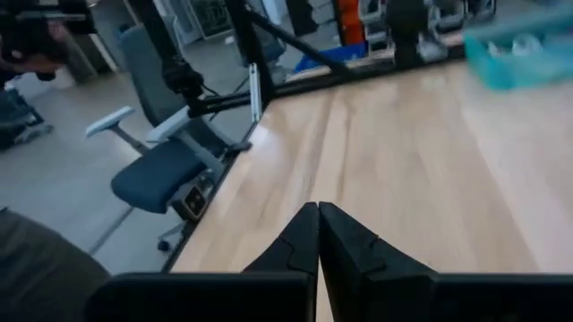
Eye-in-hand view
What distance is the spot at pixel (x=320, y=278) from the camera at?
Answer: 0.311 metres
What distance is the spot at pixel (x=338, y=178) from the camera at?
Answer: 0.450 metres
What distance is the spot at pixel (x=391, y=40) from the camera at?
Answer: 0.666 metres
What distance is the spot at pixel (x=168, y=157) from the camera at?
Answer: 1.431 metres
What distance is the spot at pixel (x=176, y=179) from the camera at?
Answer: 1.236 metres
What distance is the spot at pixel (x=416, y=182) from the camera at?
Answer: 0.390 metres
